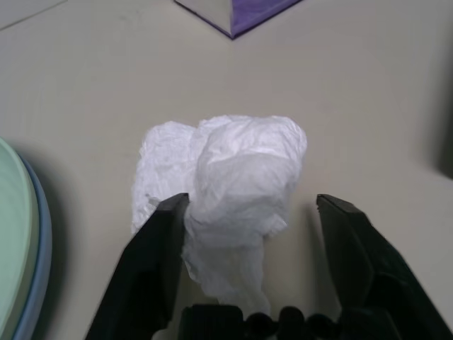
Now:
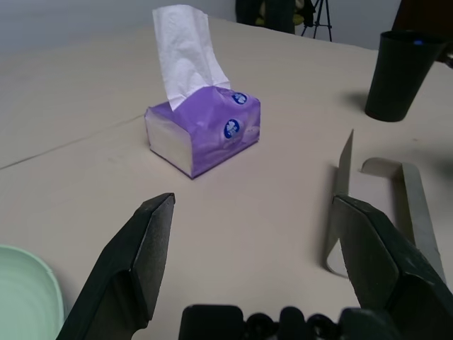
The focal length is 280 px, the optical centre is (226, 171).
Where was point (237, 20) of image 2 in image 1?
out of view
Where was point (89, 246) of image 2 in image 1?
[93, 131]
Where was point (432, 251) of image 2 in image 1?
out of view
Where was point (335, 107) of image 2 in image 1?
out of view
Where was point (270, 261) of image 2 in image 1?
[352, 160]
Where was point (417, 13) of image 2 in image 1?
out of view
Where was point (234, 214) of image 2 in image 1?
[295, 89]
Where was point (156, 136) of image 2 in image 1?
out of view
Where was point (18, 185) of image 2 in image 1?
[11, 55]
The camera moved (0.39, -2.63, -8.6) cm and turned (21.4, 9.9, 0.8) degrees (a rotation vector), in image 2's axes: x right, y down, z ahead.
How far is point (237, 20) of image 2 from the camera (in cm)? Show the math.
Match in image 1: out of view, so can't triangulate
Depth by eye ≈ 186.2 cm
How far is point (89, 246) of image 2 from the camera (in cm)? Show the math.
Match in image 1: (93, 131)
Lens distortion: small
Corrected for the turn = (93, 131) rotated by (-21.4, -9.9, -0.8) degrees = (24, 241)
Shift in x = 24 - 89 = -65 px
Pixels from centre = 24 - 226 = -202 px
Depth = (focal length · move right - pixels from centre · move ahead) / shift = (280 · 0.39 - (-202) · (-8.6)) / (-65) = (109.2 - 1737.2) / (-65) = -1628 / (-65) = 25.0 cm
